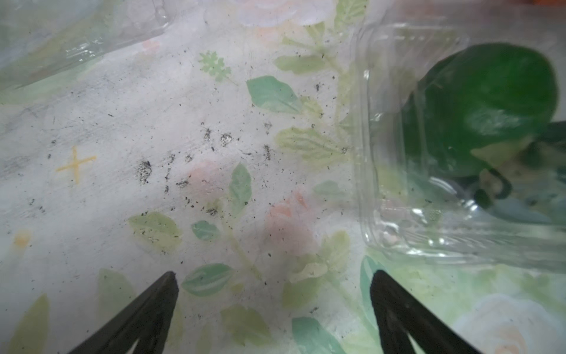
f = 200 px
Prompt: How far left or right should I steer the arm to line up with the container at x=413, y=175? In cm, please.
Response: 10.6 cm right

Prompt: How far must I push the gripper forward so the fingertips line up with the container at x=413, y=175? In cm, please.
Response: 7.4 cm

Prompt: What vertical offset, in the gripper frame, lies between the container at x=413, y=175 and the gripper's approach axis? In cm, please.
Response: 1.6 cm up

